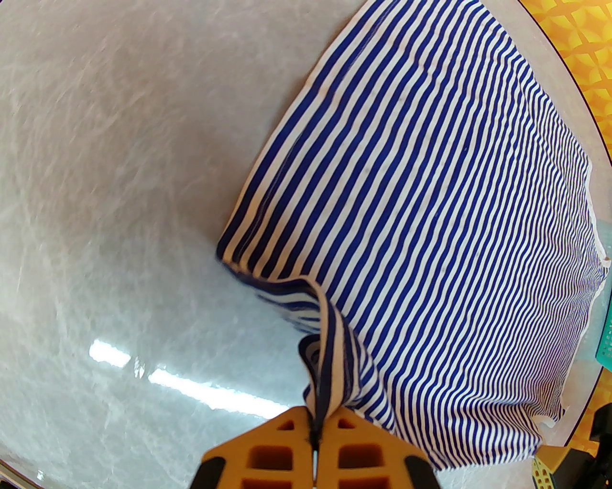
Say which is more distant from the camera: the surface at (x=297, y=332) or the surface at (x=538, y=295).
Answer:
surface at (x=538, y=295)
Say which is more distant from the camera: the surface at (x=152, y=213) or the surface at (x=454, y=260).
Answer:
surface at (x=454, y=260)
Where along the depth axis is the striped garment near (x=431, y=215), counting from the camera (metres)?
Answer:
0.194
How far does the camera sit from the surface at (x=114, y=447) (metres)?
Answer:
0.138
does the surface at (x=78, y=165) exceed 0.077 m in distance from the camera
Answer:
Yes
